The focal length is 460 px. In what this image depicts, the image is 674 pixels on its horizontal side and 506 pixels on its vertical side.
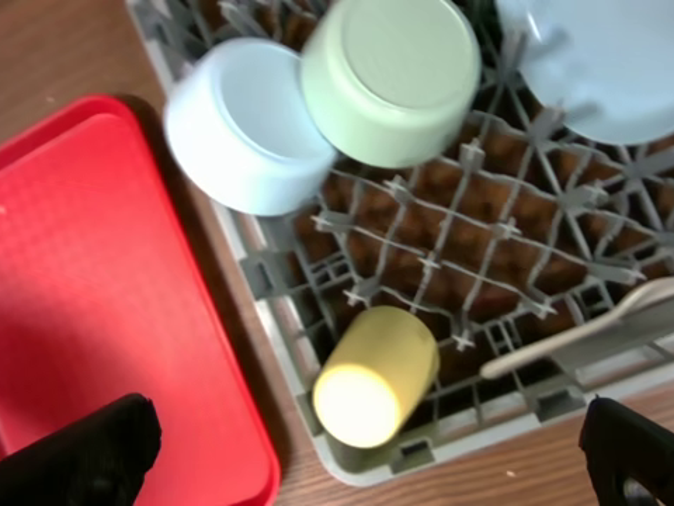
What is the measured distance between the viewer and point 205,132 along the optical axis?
0.272 meters

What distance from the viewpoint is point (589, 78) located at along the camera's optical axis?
282 mm

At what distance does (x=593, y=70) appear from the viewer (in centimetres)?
27.7

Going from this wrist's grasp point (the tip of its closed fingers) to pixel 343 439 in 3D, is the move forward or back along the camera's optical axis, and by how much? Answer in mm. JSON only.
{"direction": "forward", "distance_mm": 189}

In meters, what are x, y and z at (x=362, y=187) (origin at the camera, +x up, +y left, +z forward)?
(0.052, -0.021, 0.360)

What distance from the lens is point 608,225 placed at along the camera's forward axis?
1.038 ft

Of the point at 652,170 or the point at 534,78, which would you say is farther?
the point at 534,78

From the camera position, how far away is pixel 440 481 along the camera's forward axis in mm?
375

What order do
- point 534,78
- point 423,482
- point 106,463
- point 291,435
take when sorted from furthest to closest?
1. point 291,435
2. point 423,482
3. point 534,78
4. point 106,463

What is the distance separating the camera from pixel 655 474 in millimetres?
69

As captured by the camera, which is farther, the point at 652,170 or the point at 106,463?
the point at 652,170

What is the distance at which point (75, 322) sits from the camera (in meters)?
0.455

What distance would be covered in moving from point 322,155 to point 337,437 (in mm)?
179

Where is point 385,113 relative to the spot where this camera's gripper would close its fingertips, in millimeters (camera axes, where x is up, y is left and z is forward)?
(115, -22, 166)

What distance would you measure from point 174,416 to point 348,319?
0.194 metres

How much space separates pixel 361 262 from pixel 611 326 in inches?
7.58

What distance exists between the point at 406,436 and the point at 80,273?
13.46 inches

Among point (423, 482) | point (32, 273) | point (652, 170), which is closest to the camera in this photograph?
point (652, 170)

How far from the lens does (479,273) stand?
13.46 inches

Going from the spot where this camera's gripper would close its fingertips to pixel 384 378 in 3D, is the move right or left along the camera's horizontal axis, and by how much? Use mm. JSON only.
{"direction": "right", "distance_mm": 22}

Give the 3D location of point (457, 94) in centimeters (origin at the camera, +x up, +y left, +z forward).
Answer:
(9.5, -7.2, 26.8)

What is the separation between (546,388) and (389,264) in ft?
0.479

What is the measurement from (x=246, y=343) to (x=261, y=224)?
0.133m

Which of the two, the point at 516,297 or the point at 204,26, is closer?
the point at 516,297

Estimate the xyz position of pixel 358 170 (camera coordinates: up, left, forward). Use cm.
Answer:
(6.6, -1.8, 36.7)

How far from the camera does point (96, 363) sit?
0.451 m

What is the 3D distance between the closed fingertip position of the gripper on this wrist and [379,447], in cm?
23.4
